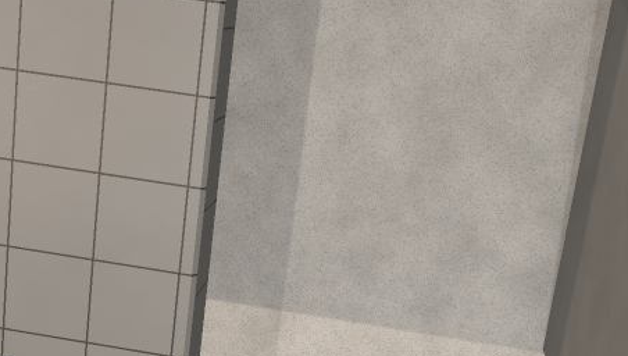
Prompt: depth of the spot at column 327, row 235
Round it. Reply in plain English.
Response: 100 centimetres or so.

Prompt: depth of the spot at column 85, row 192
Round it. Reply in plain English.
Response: 38 centimetres or so.

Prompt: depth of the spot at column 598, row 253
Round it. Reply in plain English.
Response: 82 centimetres or so.

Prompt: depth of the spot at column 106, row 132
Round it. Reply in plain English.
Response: 37 centimetres or so.

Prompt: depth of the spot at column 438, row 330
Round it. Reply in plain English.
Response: 101 centimetres or so.

